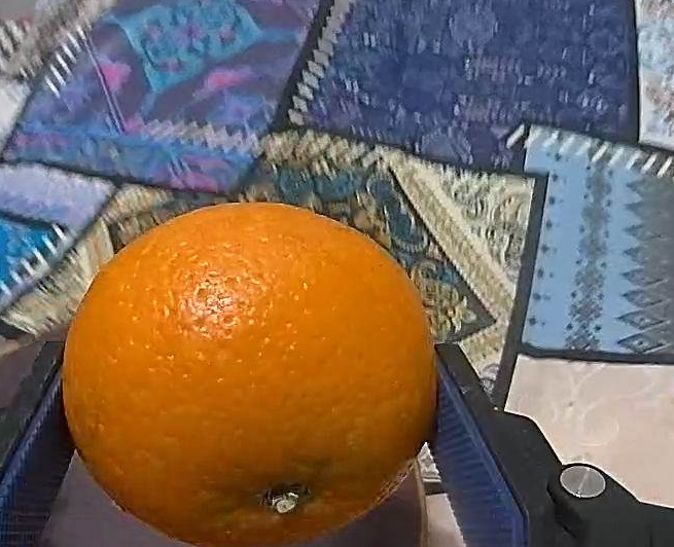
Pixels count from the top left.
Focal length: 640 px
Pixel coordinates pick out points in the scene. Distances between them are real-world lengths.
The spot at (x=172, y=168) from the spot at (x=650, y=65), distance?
~308 millimeters

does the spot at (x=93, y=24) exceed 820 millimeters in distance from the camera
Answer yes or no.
no

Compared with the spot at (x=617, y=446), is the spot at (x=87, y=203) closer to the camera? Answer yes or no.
no

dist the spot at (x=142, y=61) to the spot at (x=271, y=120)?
Best guess: 129 millimeters.

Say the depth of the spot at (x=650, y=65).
The spot at (x=650, y=65) sits about 356 millimeters away.

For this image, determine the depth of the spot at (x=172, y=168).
About 364 millimeters.

